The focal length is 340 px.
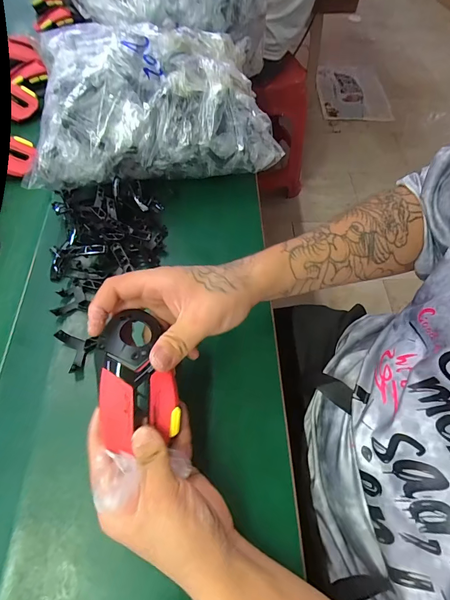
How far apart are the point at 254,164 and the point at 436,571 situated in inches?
18.21

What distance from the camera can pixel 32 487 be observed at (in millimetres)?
313

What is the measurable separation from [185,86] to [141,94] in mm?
56

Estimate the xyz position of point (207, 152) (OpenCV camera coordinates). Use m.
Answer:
(-0.022, -0.194, 0.445)

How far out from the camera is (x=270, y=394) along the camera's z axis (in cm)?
38.3

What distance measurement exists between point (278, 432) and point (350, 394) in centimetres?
8.5

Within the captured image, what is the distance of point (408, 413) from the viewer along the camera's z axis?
291 mm

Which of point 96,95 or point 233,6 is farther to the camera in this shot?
point 233,6

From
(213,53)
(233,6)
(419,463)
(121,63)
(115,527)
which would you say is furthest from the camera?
(233,6)

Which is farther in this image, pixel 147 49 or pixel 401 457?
pixel 147 49

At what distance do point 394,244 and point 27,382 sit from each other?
1.326ft

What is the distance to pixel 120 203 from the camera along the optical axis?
442 millimetres

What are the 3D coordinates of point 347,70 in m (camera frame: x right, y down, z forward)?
(0.649, -1.219, 1.802)

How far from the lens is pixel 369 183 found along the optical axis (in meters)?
1.554

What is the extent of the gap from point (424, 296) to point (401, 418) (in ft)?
0.406

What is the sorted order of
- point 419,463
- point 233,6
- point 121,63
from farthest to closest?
point 233,6, point 121,63, point 419,463

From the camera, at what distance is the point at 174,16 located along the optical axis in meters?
0.485

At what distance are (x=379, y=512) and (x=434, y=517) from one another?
0.048m

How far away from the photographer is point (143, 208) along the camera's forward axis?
443mm

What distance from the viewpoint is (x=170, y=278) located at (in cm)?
28.8

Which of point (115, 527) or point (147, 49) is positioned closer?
point (115, 527)

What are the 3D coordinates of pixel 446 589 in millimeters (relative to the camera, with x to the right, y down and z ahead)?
(160, 209, 252)

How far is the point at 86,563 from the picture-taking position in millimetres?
291
